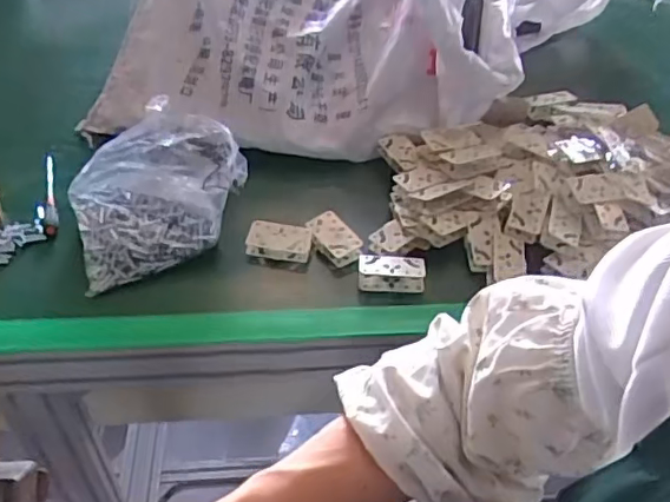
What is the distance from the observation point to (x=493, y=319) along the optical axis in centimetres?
39.6

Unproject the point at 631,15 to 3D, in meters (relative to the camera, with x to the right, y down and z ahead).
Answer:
(0.609, -0.483, 1.365)

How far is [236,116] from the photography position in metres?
0.951

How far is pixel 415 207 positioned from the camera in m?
0.870

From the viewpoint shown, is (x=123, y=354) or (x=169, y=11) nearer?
(x=123, y=354)

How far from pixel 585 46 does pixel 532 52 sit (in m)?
0.128

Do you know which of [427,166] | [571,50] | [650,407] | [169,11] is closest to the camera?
[650,407]

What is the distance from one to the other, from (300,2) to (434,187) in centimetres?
41.1

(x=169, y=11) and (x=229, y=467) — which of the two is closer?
(x=169, y=11)

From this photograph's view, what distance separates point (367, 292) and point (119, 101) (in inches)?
19.93

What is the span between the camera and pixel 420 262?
815 mm

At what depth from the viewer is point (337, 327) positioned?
29.49 inches

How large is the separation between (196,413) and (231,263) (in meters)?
0.219

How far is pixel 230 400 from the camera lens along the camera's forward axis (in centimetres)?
86.2

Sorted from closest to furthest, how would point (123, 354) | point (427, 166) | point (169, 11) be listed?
point (123, 354) → point (427, 166) → point (169, 11)

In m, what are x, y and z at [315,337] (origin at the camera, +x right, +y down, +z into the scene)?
(-0.022, 0.097, 0.743)

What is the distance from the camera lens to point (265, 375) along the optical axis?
0.793 metres

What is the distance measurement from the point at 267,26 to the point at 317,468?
2.672ft

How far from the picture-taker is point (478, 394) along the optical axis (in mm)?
374

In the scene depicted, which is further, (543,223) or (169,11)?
(169,11)

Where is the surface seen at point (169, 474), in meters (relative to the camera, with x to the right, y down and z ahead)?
(-0.340, 0.458, 1.363)

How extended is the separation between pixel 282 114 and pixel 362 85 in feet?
0.437

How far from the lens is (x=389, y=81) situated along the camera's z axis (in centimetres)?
100.7
